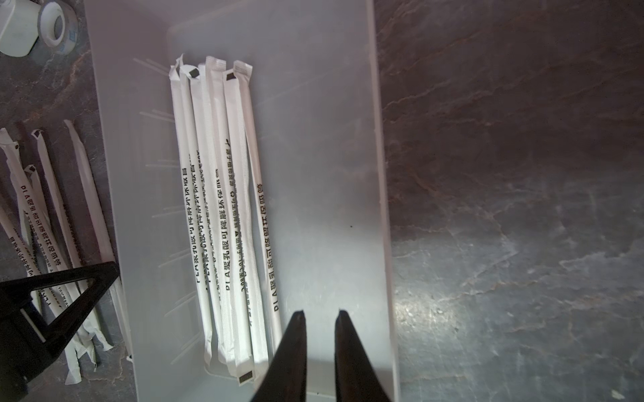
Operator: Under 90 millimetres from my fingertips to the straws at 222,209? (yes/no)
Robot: No
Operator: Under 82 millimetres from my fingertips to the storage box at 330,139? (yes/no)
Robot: No
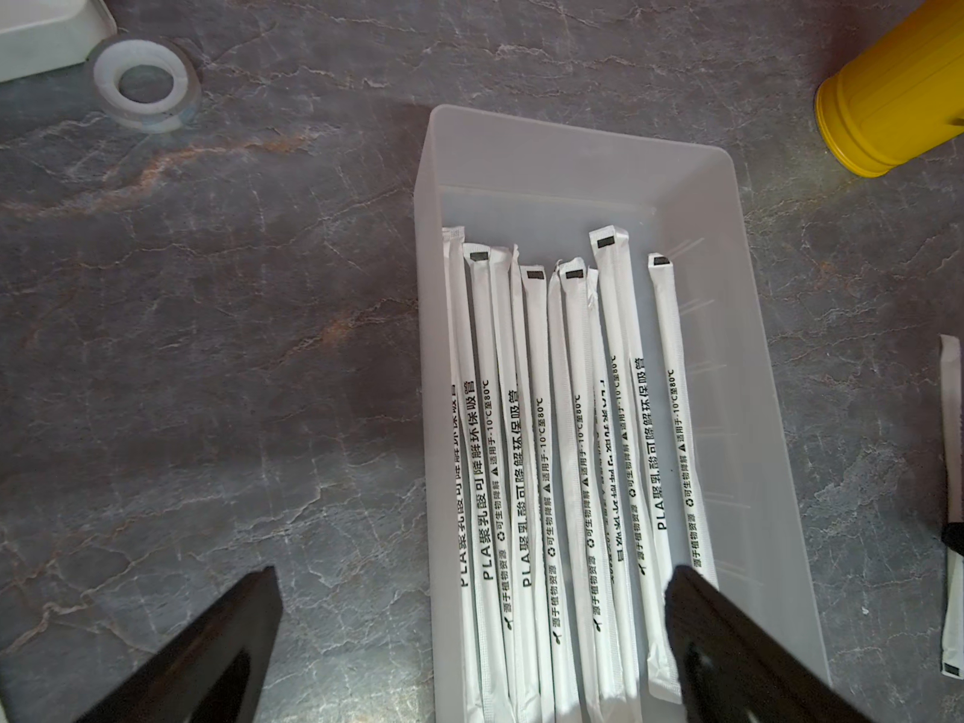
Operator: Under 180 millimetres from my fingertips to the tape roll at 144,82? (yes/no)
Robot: No
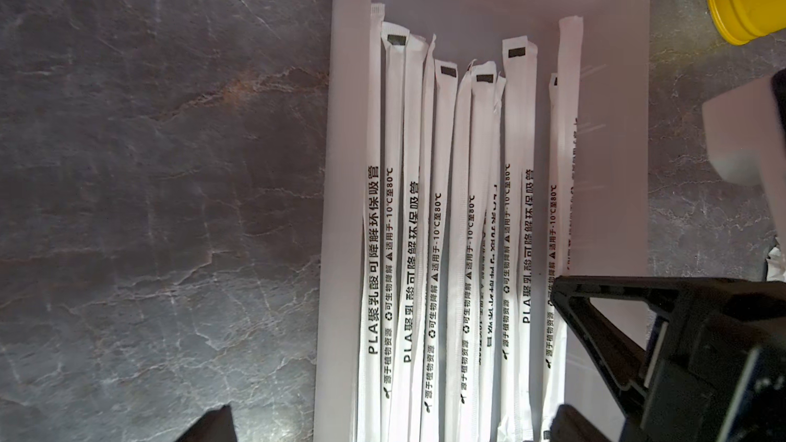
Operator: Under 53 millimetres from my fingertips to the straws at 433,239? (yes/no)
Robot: No
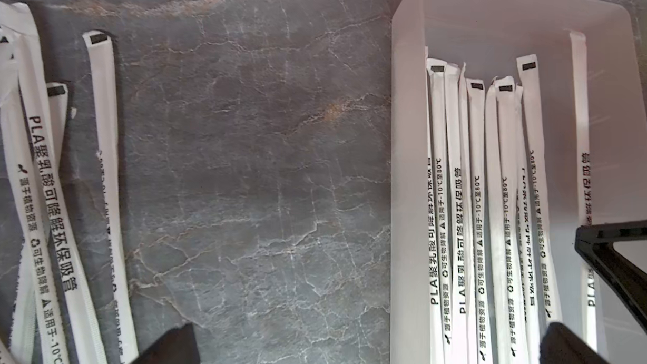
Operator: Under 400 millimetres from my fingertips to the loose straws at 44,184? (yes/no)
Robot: Yes
